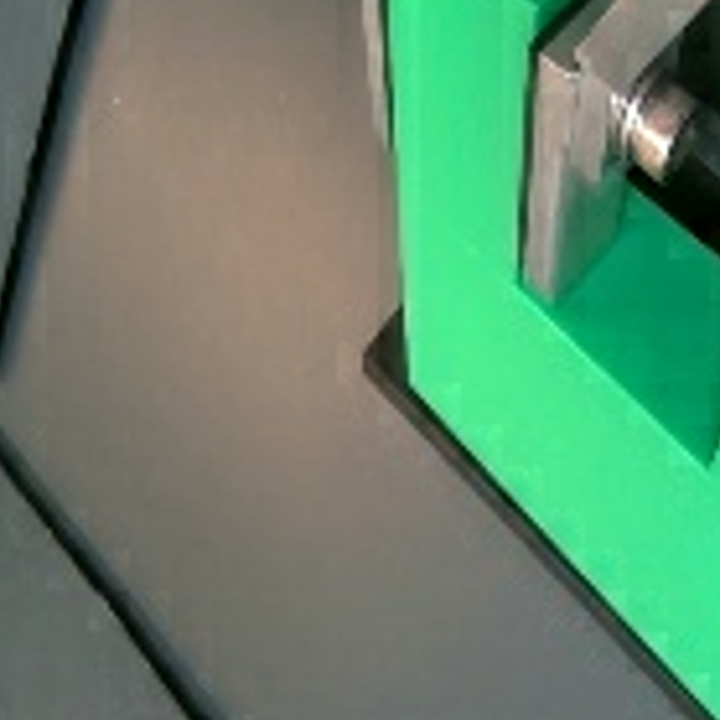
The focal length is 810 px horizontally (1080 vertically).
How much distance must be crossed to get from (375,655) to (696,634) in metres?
0.136

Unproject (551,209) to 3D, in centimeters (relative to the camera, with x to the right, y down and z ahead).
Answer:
(3.0, -1.8, 12.3)

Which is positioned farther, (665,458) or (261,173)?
(261,173)

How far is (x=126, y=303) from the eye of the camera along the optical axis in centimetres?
30.0

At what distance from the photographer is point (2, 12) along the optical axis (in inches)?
10.94

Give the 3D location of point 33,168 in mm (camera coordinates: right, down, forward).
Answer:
(-120, -54, 313)

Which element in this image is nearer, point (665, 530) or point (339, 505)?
point (665, 530)

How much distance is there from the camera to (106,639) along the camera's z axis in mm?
318

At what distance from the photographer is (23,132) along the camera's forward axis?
29.6 cm

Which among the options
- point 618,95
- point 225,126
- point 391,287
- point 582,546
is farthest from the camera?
point 225,126

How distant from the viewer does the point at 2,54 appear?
283mm

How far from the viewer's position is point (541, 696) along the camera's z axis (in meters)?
0.238

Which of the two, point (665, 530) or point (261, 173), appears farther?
point (261, 173)

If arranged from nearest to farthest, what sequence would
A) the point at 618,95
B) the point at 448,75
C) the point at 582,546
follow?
1. the point at 618,95
2. the point at 448,75
3. the point at 582,546

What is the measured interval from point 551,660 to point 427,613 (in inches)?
1.61

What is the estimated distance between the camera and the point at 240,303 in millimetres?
273

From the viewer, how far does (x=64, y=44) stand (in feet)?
0.965

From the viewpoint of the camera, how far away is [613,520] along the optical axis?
0.153 m

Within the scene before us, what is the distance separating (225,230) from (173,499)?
8.1cm

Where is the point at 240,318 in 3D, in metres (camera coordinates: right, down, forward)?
(-0.039, -0.010, 0.274)

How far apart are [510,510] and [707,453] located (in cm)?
7.4

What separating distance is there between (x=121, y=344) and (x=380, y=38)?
190 millimetres
